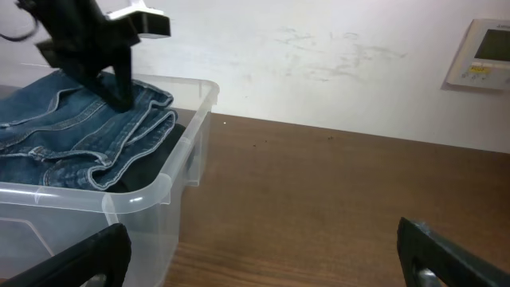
- Please report the distance between the lens and the container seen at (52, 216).
Options: 18.3 cm | 38.6 cm | 8.6 cm | 81.4 cm
- 18.3 cm
- So is the black garment seen at (140, 174) left of the fingers, or right of them?
Options: right | left
- left
- Does reaching the container mean moving the hand left or right?
Options: left | right
- left
- In the approach direction, what's the distance between the fingertips and the blue garment seen at (73, 142)?
Options: 28.9 cm | 3.9 cm | 14.9 cm | 7.7 cm
- 14.9 cm
- left or right to line up w/ the blue garment seen at (73, 142)?
Options: left | right
- left
- How much does the wrist need to advance for the fingertips to be even with the black garment seen at (140, 174)?
Options: 7.7 cm | 2.2 cm | 4.1 cm | 14.5 cm
- 14.5 cm
